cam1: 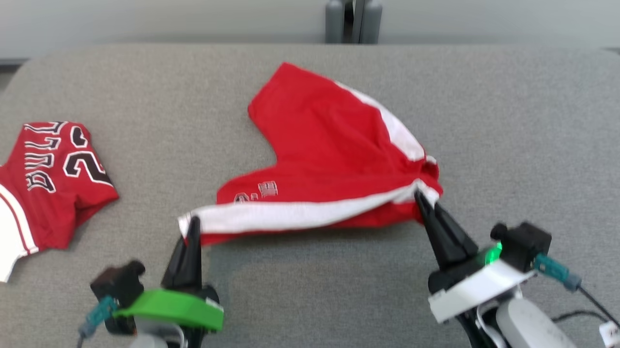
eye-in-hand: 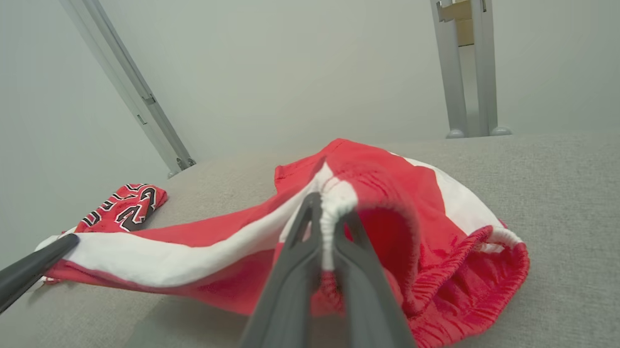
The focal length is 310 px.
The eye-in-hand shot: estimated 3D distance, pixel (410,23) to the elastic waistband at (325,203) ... 0.63 meters
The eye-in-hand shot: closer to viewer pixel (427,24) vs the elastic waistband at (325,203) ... the elastic waistband at (325,203)
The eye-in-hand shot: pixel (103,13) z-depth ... 0.96 meters
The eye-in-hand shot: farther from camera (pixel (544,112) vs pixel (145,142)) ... pixel (145,142)
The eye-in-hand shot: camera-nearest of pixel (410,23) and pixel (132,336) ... pixel (132,336)
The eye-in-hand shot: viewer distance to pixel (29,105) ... 0.82 meters
